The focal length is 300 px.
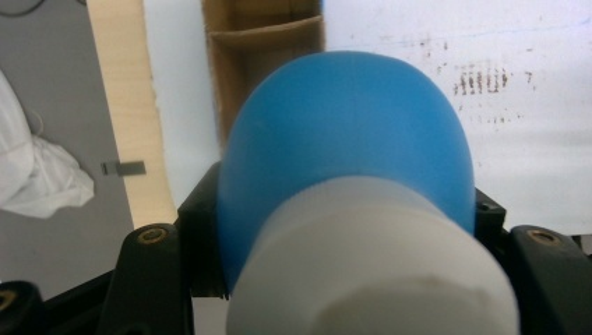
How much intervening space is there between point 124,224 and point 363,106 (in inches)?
53.32

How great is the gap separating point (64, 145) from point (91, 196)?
0.216 metres

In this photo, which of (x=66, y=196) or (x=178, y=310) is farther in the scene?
(x=66, y=196)

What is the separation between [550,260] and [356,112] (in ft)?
0.194

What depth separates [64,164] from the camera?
3.776 ft

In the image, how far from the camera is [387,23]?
0.399m

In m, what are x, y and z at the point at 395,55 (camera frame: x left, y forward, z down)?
(-0.134, 0.408, -0.152)

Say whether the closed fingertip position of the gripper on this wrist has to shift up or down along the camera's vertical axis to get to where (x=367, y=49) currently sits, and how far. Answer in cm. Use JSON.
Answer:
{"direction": "up", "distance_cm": 16.7}

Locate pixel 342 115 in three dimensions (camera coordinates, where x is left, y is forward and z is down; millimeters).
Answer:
(-12, 81, -14)

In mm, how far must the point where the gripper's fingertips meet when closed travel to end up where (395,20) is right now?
370

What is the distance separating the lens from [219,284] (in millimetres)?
90

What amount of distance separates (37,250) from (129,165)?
1181 millimetres

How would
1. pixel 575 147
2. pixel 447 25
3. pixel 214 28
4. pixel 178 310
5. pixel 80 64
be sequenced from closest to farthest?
pixel 178 310, pixel 214 28, pixel 447 25, pixel 575 147, pixel 80 64

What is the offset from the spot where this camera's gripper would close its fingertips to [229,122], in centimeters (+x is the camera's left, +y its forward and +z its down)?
(7.5, 18.3, -5.2)

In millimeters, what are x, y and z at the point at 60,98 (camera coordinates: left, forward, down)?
(878, 1120, -259)

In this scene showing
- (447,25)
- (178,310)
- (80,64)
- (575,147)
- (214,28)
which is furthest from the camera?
(80,64)

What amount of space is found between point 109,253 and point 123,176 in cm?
97.3

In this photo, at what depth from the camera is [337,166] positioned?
0.076 metres

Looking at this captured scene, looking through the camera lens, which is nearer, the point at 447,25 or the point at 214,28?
the point at 214,28

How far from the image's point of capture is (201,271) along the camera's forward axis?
0.090 metres

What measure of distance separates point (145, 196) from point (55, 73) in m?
0.979

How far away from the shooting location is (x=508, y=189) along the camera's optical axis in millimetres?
446

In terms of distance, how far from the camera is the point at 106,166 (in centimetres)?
49.8

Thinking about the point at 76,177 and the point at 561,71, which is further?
the point at 76,177

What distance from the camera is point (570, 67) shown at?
0.407 metres

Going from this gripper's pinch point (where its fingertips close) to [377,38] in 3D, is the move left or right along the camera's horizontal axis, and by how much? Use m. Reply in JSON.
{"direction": "right", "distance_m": 0.099}

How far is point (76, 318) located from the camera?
7.3 centimetres
